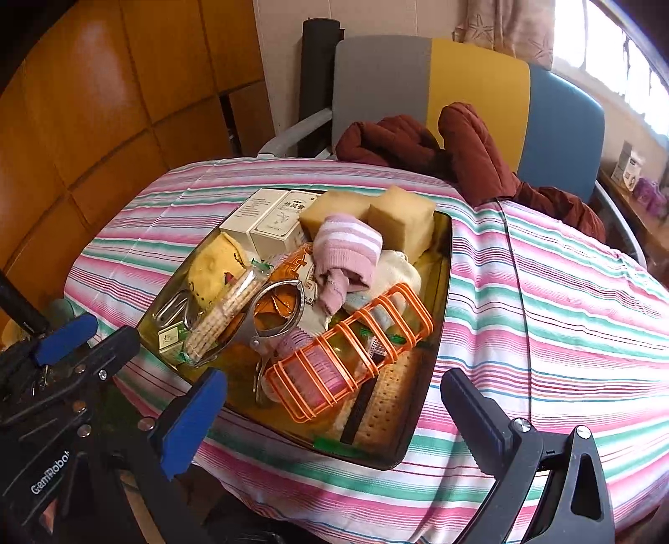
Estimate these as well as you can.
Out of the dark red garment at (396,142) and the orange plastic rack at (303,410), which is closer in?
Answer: The orange plastic rack.
